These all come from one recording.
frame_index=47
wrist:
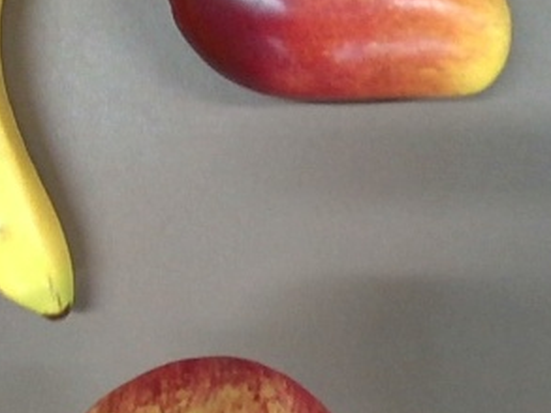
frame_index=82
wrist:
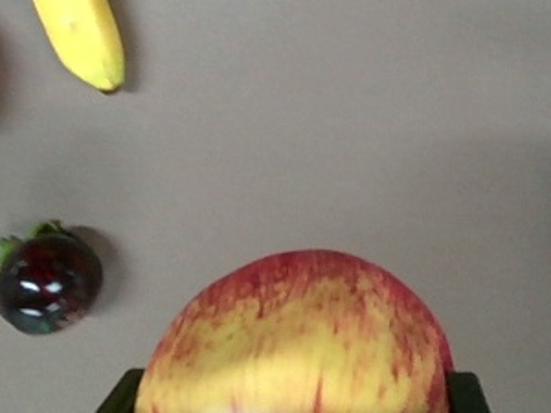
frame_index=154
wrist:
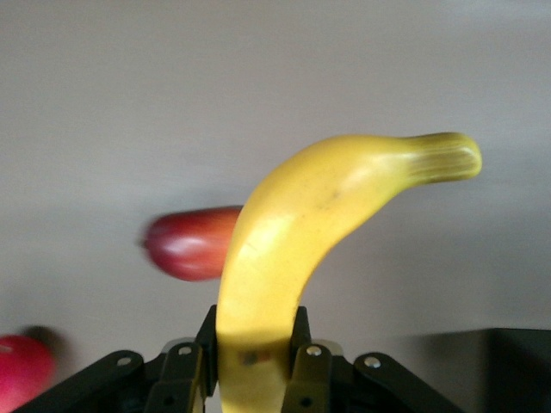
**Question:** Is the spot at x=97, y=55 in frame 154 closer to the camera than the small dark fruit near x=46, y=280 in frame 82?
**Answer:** Yes.

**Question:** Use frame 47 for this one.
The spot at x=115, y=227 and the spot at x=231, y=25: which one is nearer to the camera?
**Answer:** The spot at x=231, y=25.

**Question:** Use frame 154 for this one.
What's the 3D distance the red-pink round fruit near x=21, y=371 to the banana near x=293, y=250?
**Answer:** 34.0 cm.

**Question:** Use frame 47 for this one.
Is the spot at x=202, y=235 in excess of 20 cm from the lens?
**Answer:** Yes.

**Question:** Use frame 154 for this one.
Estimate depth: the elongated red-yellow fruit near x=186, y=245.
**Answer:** 27.9 cm.

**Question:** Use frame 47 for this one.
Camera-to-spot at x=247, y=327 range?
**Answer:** 31.2 cm.

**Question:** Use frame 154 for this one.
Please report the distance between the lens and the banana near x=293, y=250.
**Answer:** 12.6 cm.

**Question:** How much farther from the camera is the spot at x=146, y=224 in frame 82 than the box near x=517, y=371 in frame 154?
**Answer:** 18.5 cm.

